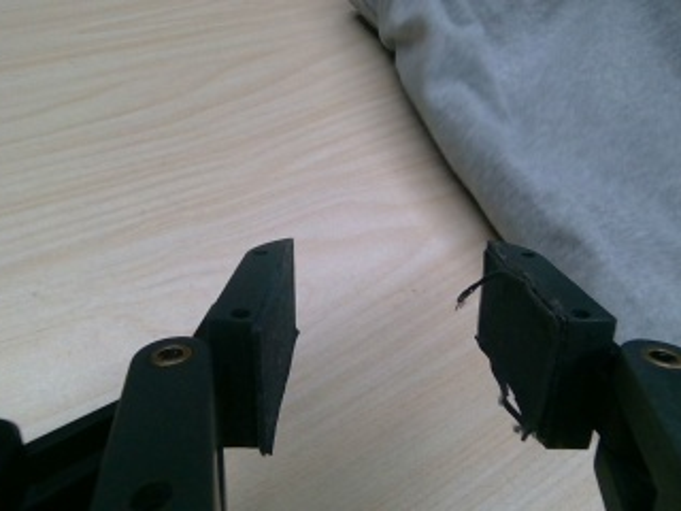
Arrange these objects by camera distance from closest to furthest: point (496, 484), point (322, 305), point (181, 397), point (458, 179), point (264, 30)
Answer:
point (181, 397) < point (496, 484) < point (322, 305) < point (458, 179) < point (264, 30)

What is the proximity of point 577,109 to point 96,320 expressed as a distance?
249 mm

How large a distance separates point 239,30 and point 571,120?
188 millimetres

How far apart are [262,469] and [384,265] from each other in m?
0.086

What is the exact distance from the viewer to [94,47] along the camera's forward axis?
9.40 inches

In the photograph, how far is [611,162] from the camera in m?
0.228

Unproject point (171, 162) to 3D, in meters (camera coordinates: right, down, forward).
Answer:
(-0.073, -0.040, 0.201)

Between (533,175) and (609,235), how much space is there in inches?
1.78

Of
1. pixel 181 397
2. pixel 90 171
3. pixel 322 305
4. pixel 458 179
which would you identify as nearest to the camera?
pixel 181 397

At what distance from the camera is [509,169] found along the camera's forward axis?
190mm

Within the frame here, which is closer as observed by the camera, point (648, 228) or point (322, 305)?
point (322, 305)

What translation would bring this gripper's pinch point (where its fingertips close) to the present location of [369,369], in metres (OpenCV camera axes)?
(-0.002, 0.032, 0.046)

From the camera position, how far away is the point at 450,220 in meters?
0.201

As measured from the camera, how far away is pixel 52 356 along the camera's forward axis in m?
0.150

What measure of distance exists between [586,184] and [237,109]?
0.171 m

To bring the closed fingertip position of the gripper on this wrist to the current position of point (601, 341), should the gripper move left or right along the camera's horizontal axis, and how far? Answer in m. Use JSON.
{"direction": "right", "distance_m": 0.030}

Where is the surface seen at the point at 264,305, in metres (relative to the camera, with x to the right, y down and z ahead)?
(-0.013, 0.009, 0.080)

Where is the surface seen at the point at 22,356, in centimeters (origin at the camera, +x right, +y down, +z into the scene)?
(-10.2, 3.2, 14.9)

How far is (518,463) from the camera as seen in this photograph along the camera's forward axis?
0.482ft

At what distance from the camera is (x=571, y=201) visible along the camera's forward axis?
19.2 cm

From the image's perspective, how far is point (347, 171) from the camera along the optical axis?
0.211 meters

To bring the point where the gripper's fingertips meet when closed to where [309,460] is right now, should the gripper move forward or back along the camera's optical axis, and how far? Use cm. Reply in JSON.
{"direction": "forward", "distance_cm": 2.8}

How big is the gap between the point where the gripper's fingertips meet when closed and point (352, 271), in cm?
6.8

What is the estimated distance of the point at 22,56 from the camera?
0.751 feet

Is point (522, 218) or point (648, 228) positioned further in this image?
point (648, 228)

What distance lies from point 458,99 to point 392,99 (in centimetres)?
4.2
